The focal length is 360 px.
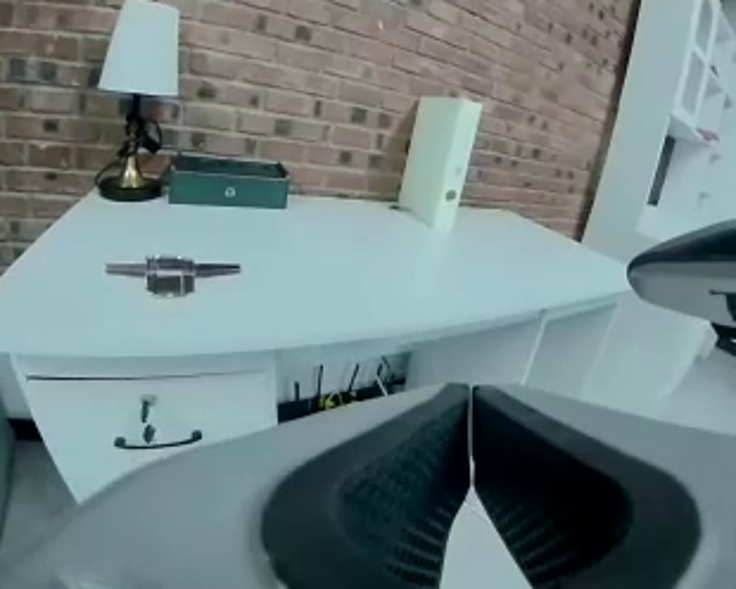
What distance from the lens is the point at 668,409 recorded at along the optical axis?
1317 millimetres

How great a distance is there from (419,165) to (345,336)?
0.647 meters

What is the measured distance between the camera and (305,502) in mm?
65

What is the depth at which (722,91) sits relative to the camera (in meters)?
1.041

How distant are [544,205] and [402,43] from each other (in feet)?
2.895

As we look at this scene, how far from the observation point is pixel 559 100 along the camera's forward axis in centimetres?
108.7

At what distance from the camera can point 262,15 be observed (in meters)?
0.692

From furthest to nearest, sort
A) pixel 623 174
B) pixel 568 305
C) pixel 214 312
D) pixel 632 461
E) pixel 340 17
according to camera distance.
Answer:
pixel 623 174 > pixel 340 17 > pixel 568 305 > pixel 214 312 > pixel 632 461

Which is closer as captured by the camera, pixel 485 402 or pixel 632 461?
pixel 632 461

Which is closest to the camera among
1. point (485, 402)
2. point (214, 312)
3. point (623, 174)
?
point (485, 402)

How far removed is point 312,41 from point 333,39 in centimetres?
5.6

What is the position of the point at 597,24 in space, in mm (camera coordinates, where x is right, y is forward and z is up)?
(870, 963, 1065)

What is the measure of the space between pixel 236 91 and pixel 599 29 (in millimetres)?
1382

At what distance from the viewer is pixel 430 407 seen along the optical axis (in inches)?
4.04

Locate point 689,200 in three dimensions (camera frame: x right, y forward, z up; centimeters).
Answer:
(172.1, 138.9, 44.2)

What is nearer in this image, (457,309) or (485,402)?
(485,402)

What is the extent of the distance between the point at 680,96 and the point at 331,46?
1.325 meters

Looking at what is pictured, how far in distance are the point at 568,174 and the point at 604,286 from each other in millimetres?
853

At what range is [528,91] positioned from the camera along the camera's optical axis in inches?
40.32

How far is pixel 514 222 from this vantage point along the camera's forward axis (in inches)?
41.74

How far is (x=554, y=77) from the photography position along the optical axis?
1.026 meters

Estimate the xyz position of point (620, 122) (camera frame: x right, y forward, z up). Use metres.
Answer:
(1.059, 1.149, 0.714)

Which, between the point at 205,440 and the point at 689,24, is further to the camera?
the point at 689,24
